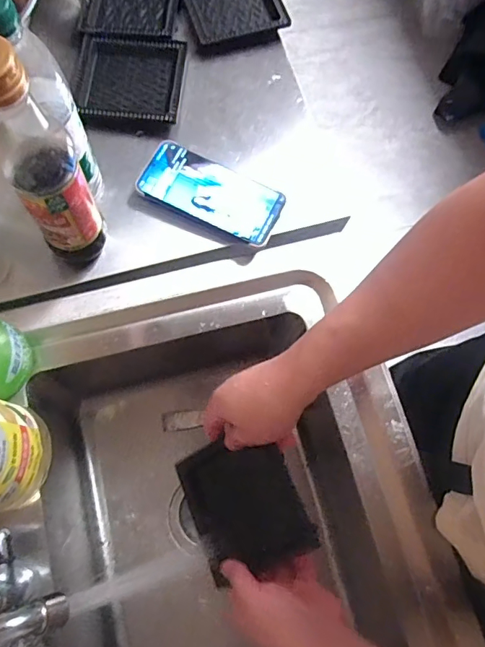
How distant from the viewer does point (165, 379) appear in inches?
28.35

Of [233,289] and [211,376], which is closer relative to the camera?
[233,289]

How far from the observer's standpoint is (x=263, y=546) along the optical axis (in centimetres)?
50.4

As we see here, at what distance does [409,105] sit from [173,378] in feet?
5.377

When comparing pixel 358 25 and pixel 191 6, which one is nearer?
pixel 191 6

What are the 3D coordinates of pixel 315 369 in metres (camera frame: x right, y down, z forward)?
(0.059, 0.038, 0.392)

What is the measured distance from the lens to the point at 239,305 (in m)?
0.548

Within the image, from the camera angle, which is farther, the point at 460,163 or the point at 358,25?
the point at 358,25

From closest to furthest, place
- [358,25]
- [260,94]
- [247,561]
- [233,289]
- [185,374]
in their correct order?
[247,561] → [233,289] → [260,94] → [185,374] → [358,25]

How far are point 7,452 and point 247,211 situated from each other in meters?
0.352

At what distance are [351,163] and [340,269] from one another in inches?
15.00

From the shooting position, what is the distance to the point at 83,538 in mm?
626

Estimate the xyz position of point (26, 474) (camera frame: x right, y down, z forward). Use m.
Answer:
(-0.204, 0.143, 0.434)

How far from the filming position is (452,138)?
1.781 meters

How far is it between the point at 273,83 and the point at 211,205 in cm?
21.4

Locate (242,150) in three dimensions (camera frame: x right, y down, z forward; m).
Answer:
(0.000, -0.222, 0.613)

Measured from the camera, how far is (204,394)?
730mm

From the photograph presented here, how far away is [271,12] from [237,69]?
4.13 inches

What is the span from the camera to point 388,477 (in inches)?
19.58

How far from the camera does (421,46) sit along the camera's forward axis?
1.912 meters

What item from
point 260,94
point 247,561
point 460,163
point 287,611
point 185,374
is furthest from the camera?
point 460,163

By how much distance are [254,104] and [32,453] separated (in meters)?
0.498

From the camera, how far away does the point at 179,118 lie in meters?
0.601
